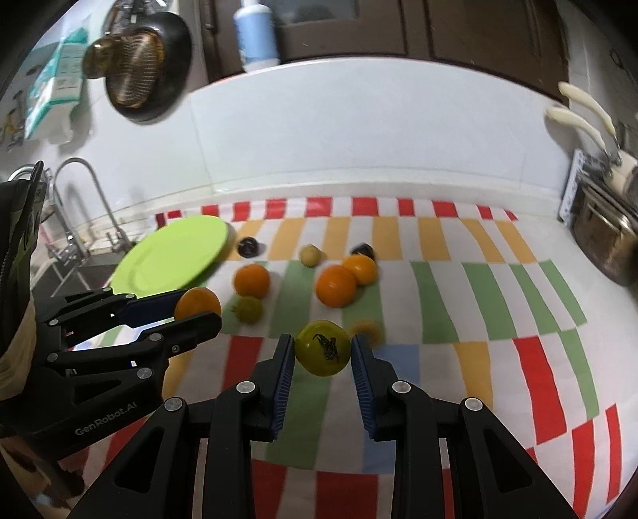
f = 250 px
Operator: Give me the range from the camera to point (352, 428). (Unit: inches) A rough figure will do.
Robot: about 6 in
Operator: Give the depth of point (473, 169) relative to the camera. (Unit: inches) A rough figure will do.
Robot: about 13 in
Operator: How far into the scene is point (386, 338), counting from the camera (inches)? A rough figure will do.
Robot: about 8 in
